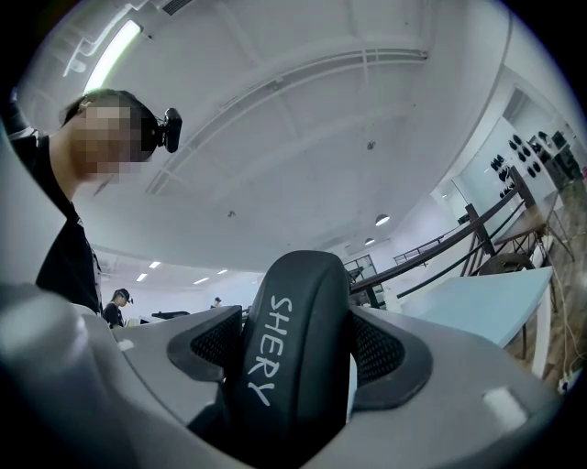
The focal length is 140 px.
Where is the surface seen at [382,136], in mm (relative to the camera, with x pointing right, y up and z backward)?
(2252, 2547, -2673)

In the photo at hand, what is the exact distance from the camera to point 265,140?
2272 millimetres

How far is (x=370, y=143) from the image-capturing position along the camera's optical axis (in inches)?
80.75

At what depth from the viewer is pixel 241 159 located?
8.060ft

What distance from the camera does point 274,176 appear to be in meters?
3.117

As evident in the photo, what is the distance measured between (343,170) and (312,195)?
45.54 inches

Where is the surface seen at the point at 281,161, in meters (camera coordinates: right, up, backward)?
(-0.260, 1.670, -2.800)

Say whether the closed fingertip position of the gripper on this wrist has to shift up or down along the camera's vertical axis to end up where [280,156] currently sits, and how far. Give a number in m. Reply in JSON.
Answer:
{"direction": "up", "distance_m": 1.781}

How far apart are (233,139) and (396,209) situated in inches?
237.16

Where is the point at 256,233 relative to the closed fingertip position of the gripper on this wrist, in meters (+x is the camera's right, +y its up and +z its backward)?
(-1.335, 0.240, -4.885)

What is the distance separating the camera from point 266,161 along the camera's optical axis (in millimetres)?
2697

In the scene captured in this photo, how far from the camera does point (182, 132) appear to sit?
1.417 metres

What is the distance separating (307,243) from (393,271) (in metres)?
6.037

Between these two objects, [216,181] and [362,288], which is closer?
[362,288]

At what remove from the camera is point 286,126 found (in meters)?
2.138

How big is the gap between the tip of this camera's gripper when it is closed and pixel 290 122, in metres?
2.904

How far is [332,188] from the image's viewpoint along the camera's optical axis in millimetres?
4044

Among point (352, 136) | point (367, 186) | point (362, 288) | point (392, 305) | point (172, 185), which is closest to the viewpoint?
point (392, 305)

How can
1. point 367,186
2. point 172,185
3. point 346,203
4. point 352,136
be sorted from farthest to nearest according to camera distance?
point 346,203
point 367,186
point 352,136
point 172,185

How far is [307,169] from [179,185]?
2.876m

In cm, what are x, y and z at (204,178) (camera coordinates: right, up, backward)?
(-180.6, 123.6, -245.1)

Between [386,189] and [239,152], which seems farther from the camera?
[386,189]

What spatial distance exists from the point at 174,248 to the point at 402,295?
12.663 feet

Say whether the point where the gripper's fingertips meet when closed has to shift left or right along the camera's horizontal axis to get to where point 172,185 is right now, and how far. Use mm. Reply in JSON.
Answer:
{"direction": "left", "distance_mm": 2391}

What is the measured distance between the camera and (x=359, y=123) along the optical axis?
2300 millimetres

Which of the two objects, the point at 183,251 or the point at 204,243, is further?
the point at 204,243

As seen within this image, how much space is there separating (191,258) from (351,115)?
15.456 feet
